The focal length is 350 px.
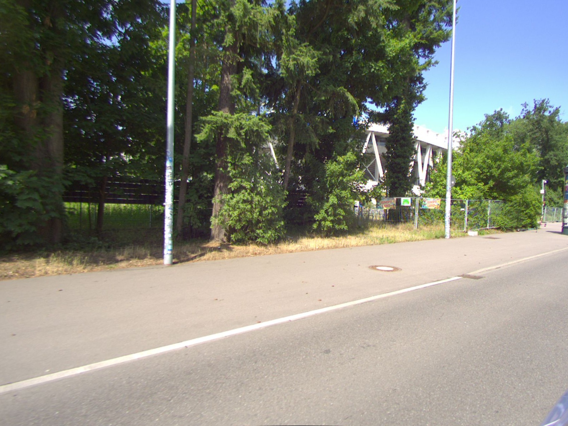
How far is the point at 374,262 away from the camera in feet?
32.1

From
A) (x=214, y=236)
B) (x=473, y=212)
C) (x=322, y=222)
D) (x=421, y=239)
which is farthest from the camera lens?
(x=473, y=212)

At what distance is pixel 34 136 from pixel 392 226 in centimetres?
1596

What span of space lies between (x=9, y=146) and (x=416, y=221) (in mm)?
17548

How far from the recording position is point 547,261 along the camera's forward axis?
10.8 metres

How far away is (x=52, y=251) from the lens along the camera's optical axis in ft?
30.1

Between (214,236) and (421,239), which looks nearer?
(214,236)

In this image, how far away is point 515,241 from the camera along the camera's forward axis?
16794mm

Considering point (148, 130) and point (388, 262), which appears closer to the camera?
point (388, 262)

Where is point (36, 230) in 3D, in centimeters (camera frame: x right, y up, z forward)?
(-631, -44, 935)

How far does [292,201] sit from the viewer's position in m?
18.0

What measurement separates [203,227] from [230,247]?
277cm

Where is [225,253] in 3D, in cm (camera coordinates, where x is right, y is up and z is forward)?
(-165, -112, 1023)

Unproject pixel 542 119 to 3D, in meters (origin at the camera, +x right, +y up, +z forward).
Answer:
(41.04, 14.26, 53.67)

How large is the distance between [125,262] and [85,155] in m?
4.95

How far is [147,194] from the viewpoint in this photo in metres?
12.7

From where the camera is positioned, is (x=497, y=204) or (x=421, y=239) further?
(x=497, y=204)

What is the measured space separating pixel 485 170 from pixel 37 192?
26.6 m

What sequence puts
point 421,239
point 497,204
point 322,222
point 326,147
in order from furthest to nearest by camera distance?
point 497,204 → point 326,147 → point 421,239 → point 322,222

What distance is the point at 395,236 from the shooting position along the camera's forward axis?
15951 mm

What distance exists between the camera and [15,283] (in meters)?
6.81

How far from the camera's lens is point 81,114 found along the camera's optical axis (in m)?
10.6

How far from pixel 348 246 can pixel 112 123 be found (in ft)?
30.1
